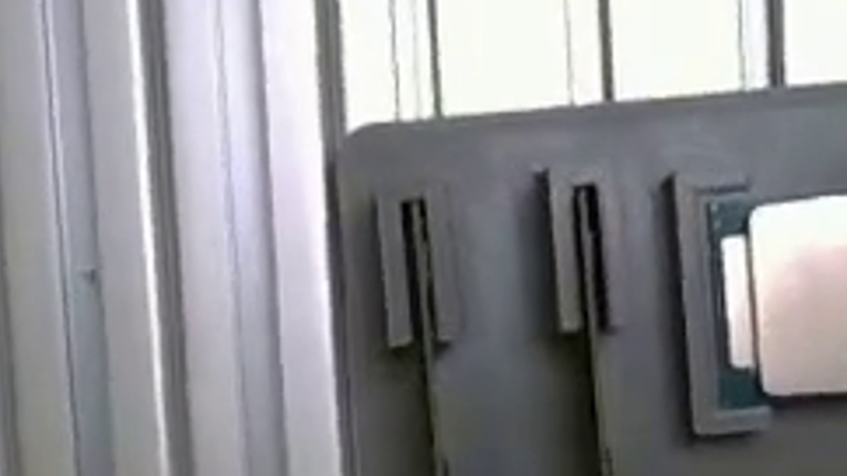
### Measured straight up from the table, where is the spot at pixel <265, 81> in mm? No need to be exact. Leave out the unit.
0

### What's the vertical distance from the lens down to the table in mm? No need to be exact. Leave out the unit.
320

